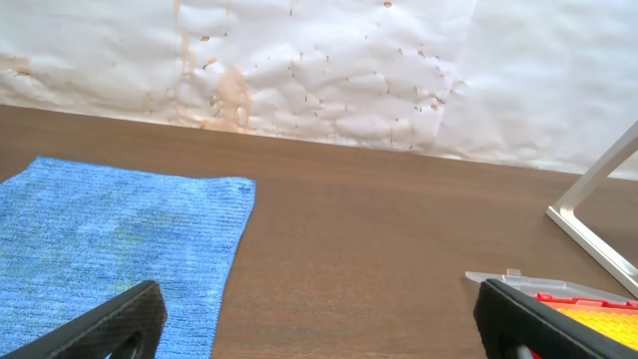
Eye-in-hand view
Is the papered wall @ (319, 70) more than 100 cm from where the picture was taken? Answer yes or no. no
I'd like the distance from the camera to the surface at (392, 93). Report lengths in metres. ~0.584 m
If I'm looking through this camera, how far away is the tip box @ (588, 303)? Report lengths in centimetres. ~26.6 cm
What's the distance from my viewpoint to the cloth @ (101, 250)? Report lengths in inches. ~12.2 in
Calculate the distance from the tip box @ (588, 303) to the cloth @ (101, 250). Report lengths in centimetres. ~43.7 cm
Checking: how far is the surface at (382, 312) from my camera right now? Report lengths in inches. ~11.8 in
